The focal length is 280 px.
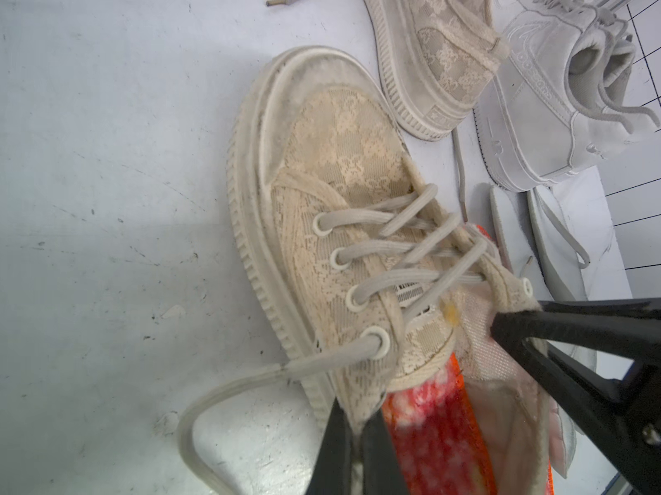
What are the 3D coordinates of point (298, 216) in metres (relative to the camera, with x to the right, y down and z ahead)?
(-0.011, -0.011, 0.107)

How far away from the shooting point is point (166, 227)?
144 millimetres

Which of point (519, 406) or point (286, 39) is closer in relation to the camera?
point (519, 406)

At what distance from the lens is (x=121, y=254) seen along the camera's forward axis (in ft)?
0.438

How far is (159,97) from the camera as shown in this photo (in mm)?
154

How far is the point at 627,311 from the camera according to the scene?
0.113 metres

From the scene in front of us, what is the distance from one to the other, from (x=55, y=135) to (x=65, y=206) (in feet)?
0.101

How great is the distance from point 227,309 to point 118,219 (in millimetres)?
63

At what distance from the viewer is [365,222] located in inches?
4.18

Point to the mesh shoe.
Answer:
(328, 171)

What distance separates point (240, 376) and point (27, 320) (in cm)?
8.5

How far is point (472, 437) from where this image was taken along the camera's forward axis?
125 mm

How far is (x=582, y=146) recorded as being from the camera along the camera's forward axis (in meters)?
0.237

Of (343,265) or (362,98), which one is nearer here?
(343,265)

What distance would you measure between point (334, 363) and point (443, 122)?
225 millimetres

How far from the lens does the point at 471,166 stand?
288 mm

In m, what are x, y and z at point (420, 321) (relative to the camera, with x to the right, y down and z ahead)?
(0.040, 0.031, 0.120)

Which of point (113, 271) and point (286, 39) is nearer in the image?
point (113, 271)
